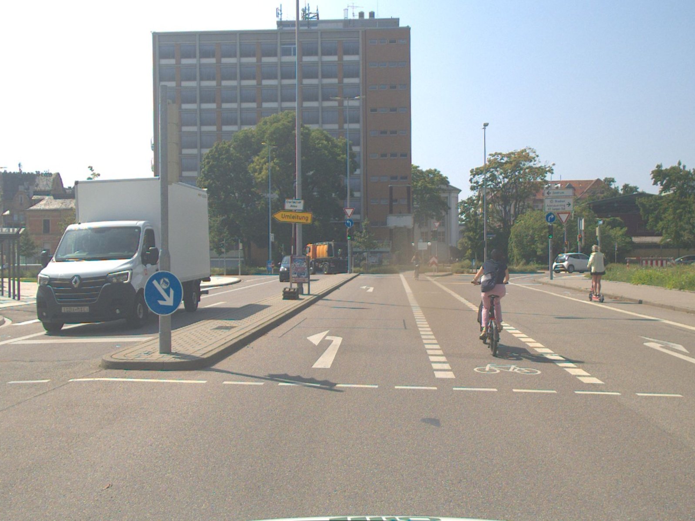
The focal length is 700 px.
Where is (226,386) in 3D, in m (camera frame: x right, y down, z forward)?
(-1.40, 1.40, 8.15)

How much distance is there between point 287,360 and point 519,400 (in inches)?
148

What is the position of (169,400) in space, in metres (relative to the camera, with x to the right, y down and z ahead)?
(-1.87, 1.41, 7.38)

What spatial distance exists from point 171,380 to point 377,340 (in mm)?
4900

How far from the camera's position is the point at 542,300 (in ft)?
80.3

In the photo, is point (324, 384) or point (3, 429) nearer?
point (3, 429)

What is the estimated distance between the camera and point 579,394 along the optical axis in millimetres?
7824

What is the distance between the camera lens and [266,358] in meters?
10.4

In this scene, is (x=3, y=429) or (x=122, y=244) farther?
(x=122, y=244)

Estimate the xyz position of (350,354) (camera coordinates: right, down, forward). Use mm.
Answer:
(43, 1371, 10687)

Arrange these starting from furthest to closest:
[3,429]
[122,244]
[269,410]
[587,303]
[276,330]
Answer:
1. [587,303]
2. [276,330]
3. [122,244]
4. [269,410]
5. [3,429]

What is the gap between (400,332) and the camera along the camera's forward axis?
45.9 feet

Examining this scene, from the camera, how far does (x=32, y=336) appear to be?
13.9m

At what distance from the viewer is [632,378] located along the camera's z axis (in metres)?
8.94

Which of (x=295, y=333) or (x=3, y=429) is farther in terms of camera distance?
(x=295, y=333)

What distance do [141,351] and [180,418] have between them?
3663mm

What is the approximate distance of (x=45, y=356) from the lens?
1099 centimetres

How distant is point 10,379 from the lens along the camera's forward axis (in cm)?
886

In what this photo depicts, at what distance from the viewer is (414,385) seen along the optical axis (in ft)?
27.2

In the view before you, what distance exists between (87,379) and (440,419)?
14.9 ft

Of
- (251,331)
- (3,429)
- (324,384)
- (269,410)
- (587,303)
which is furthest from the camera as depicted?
(587,303)

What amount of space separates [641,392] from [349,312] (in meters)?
10.9

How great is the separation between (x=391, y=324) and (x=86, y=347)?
21.0 ft
